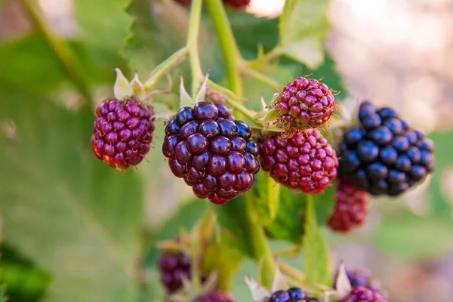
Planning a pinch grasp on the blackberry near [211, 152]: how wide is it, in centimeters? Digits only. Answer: 2.0
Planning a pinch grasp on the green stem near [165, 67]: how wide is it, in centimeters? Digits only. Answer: 0.2
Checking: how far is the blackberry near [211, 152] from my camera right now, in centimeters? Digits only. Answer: 15.0
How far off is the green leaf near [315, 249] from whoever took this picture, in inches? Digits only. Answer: 7.3
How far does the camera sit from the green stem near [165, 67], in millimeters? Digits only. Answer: 165
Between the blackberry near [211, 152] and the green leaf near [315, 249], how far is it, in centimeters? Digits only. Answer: 4.9
